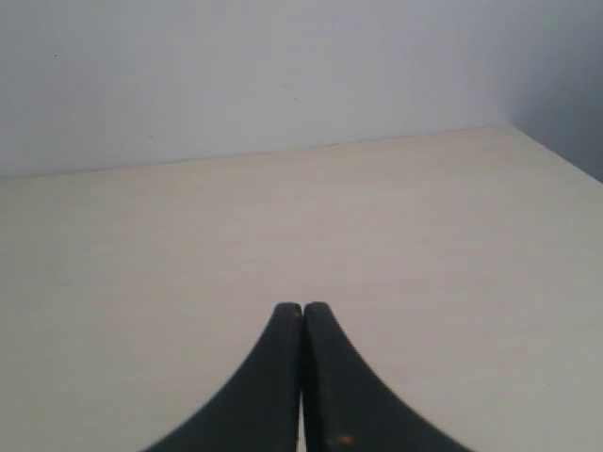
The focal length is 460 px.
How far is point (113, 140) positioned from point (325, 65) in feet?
0.988

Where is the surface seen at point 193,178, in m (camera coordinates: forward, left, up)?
(0.615, 0.141, 0.038)

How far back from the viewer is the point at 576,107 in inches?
27.59

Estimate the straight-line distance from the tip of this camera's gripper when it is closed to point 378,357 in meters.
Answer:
0.248

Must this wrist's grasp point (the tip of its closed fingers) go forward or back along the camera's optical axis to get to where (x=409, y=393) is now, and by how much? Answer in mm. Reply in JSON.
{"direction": "forward", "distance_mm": 200}

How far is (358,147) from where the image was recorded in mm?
678

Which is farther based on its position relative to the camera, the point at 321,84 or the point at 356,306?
the point at 321,84

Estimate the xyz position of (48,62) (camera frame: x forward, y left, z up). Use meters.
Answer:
(0.560, 0.300, 0.173)

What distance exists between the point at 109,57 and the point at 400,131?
40.1 cm

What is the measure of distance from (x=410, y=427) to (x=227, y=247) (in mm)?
418

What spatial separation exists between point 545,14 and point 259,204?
0.444m

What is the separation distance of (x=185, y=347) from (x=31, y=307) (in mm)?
154

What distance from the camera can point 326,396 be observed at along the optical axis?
0.249 feet

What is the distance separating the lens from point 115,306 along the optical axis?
40.8cm

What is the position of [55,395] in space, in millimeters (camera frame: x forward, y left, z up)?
(330, 172, -133)

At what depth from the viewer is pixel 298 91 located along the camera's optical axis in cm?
62.3

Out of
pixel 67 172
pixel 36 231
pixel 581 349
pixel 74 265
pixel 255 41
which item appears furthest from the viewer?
pixel 67 172

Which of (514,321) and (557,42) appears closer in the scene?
(514,321)

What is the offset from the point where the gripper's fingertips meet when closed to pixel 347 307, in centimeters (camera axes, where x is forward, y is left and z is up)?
(27.3, -4.0, -5.3)

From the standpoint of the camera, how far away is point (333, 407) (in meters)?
0.072

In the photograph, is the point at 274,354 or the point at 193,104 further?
the point at 193,104

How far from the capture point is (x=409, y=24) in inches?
23.25

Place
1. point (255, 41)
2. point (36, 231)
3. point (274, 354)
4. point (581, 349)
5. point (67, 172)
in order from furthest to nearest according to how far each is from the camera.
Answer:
point (67, 172) → point (255, 41) → point (36, 231) → point (581, 349) → point (274, 354)

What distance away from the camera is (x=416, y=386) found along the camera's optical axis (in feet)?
1.064

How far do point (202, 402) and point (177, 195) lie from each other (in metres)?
0.308

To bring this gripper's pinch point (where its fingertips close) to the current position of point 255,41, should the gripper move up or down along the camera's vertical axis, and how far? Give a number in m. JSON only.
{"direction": "up", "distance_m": 0.237}

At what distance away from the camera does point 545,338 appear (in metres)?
0.357
